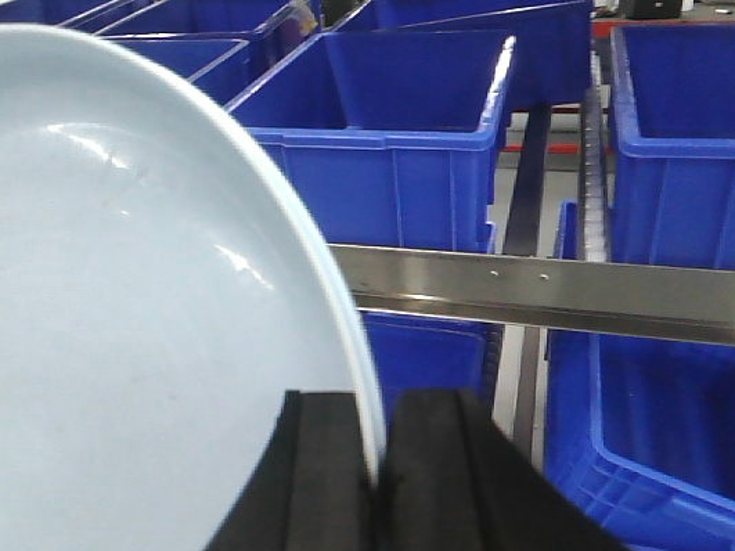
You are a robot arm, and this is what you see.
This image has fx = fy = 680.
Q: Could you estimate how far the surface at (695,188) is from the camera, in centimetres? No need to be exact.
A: Approximately 71 cm
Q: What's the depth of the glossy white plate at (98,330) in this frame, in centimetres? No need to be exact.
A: Approximately 16 cm
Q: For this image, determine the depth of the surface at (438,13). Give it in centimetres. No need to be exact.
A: Approximately 154 cm
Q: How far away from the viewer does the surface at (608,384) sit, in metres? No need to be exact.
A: Approximately 1.27 m
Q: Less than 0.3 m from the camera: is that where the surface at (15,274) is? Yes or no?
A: Yes
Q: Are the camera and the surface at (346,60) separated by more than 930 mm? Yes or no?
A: Yes
